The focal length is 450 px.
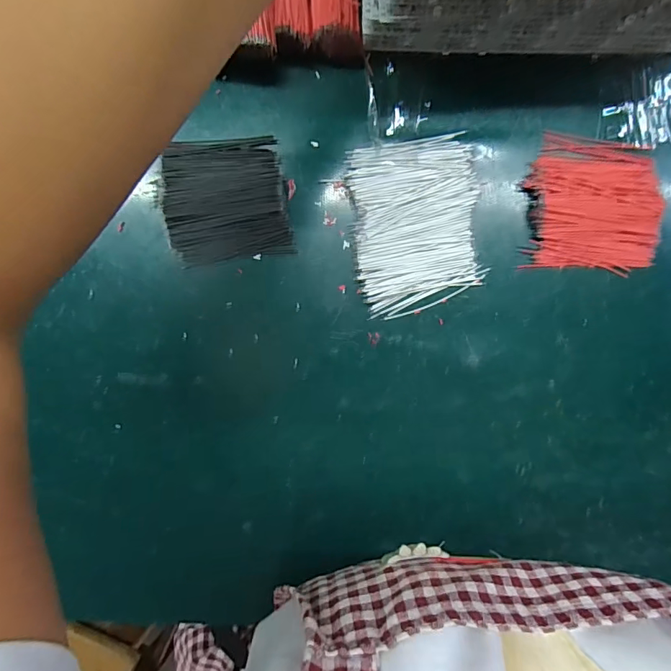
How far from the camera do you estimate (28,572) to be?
0.14 m

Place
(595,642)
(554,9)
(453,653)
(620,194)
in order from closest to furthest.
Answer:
(453,653) < (595,642) < (554,9) < (620,194)

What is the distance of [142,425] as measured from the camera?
13.06 inches

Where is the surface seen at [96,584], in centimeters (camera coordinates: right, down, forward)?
(-17.0, 17.7, 31.7)

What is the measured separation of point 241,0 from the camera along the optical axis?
157 mm

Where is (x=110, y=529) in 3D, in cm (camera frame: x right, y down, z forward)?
(-16.3, 14.0, 32.3)

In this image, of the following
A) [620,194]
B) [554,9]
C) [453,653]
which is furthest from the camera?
[620,194]

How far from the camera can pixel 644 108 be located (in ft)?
1.06

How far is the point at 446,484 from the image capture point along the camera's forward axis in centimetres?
33.1

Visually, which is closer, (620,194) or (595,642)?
(595,642)

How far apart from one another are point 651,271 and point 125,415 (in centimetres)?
40.5

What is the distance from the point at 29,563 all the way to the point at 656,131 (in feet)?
1.44

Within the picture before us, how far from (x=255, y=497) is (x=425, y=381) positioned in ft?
0.50

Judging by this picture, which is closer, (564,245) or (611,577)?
(611,577)

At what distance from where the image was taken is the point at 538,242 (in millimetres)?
326

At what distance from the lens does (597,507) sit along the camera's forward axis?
1.105 feet

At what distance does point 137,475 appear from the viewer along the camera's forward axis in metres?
0.33

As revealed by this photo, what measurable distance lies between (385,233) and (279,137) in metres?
0.10

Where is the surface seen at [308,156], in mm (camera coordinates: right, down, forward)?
(-20, -130, 325)

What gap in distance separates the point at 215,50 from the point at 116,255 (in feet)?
0.65

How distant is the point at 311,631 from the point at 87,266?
27.3cm

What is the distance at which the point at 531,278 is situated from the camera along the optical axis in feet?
1.08
